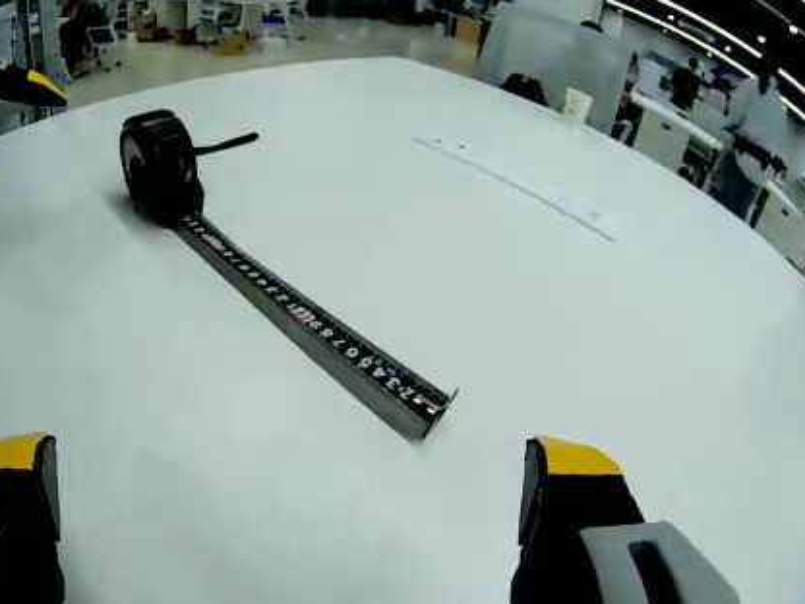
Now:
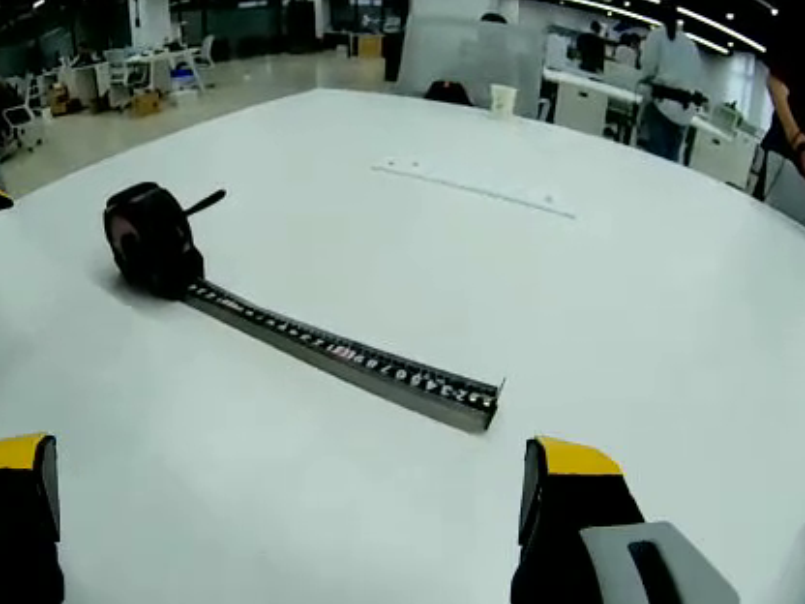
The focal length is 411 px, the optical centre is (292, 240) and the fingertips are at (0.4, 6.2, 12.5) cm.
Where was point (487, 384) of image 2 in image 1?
[438, 389]
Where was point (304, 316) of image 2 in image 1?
[281, 270]
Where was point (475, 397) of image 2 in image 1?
[420, 400]
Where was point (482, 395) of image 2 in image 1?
[429, 401]
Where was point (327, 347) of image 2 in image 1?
[290, 305]
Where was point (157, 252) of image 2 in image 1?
[157, 178]
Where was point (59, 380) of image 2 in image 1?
[37, 280]
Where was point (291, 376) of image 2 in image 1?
[249, 328]
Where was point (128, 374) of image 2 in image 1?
[102, 290]
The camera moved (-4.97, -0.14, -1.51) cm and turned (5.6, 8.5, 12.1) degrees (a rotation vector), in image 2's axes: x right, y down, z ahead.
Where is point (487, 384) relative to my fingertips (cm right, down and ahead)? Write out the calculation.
In image 1: (438, 389)
Lens distortion: too large to triangulate
Depth ≈ 21.4 cm
Right of the camera ≈ 11.6 cm
Down from the camera ≈ 8.5 cm
Offset = (right, down, depth) − fingertips = (11.6, 8.5, 21.4) − (0.4, 6.2, 12.5) = (11.2, 2.3, 8.9) cm
Between the fingers? no
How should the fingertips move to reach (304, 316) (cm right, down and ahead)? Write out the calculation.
In image 1: (281, 270)
Lens distortion: small
With the camera's turn undone = (281, 270) rotated by (-5.6, -8.5, -12.1) degrees = (230, 320)
Shift in x = 230 − 304 = -74 px
Pixels from centre = 230 − 292 = -62 px
Depth = (focal length × move right − pixels from centre × move ahead) / shift = (411 × (-4.97) − (-62) × (-1.51)) / (-74) = (-2042.67 − 93.62) / (-74) = -2136.29 / (-74) = 28.9 cm
Right of the camera = (x − centre x) × depth / focal length = (304 − 292) × 28.9 / 411 = 0.8 cm
Down from the camera = (y − centre y) × depth / focal length = (316 − 240) × 28.9 / 411 = 5.3 cm
Offset = (right, down, depth) − fingertips = (0.8, 5.3, 28.9) − (0.4, 6.2, 12.5) = (0.4, -0.9, 16.4) cm
Between the fingers? no
